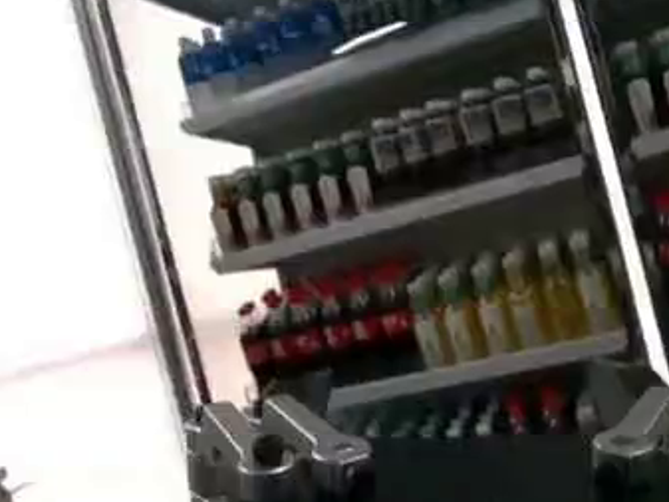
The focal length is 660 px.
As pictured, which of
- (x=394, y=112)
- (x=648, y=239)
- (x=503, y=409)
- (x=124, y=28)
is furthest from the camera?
(x=124, y=28)

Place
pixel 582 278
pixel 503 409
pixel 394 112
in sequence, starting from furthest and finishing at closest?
pixel 394 112 → pixel 503 409 → pixel 582 278

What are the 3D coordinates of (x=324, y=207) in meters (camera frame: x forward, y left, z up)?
(1.549, 0.017, 0.101)

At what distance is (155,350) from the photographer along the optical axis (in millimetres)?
2518

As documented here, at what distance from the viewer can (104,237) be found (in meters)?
2.608

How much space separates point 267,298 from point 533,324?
2.271 feet

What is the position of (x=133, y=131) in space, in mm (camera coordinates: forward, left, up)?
(2471, 696, 423)

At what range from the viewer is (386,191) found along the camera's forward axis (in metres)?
1.496

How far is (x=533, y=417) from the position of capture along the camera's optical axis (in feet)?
4.446

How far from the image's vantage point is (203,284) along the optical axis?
7.915 feet

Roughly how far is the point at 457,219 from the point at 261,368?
0.613 meters

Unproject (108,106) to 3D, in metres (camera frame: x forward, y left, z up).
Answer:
(2.519, 0.799, 0.522)

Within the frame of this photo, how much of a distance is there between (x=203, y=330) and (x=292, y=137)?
882 millimetres

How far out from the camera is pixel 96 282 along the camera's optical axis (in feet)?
8.679

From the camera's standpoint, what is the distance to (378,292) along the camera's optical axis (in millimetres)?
1483

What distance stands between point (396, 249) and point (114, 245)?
1.276 meters

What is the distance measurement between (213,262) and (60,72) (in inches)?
54.52

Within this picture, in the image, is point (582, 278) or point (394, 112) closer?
point (582, 278)

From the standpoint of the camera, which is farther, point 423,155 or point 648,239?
point 423,155

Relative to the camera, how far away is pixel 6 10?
8.884 feet

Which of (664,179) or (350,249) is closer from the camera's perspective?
(664,179)

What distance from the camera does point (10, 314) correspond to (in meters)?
2.841

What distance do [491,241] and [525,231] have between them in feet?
0.300
